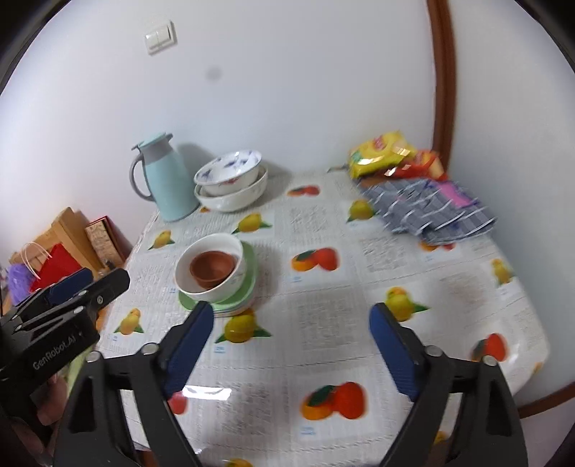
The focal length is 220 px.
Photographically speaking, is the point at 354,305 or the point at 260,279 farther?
the point at 260,279

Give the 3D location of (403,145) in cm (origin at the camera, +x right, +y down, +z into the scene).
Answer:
(27.7, -24.7, 46.1)

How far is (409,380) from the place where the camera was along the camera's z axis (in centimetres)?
6.5

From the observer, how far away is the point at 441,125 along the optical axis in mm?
523

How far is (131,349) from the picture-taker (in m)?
0.29

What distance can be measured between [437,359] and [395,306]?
0.26 meters

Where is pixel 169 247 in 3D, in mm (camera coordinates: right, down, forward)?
(-295, 5, 476)

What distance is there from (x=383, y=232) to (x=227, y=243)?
295 millimetres

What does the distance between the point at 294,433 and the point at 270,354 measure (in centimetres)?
11.9

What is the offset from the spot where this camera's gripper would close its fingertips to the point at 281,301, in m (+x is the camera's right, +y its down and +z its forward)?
(-0.018, 0.052, 0.211)

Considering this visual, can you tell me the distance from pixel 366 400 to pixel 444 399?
0.735 feet

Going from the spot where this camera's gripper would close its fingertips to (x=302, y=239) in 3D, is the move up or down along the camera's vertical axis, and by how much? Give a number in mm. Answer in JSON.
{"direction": "up", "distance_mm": 48}

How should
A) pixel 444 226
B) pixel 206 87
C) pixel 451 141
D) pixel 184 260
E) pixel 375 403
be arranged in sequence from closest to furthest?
1. pixel 375 403
2. pixel 184 260
3. pixel 444 226
4. pixel 206 87
5. pixel 451 141

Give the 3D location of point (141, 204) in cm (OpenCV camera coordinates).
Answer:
(-54.7, -14.5, 65.8)

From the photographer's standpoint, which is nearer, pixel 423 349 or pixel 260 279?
pixel 423 349

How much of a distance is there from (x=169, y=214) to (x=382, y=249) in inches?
21.26

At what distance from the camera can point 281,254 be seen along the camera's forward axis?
41.0 cm

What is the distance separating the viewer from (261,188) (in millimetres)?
507

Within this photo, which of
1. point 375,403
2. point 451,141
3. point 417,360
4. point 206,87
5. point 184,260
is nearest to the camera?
point 417,360

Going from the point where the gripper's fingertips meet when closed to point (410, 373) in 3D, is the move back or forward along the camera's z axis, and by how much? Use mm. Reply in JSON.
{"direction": "back", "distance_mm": 63}

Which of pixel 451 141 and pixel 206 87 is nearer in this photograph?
pixel 206 87

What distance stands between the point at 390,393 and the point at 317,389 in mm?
95

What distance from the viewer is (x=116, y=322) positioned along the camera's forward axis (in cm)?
33.4

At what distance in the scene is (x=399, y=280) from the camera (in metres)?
0.33

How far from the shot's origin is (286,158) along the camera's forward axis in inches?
24.51

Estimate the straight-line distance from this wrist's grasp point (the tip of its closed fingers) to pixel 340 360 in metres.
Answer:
0.19

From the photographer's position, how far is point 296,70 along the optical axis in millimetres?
449
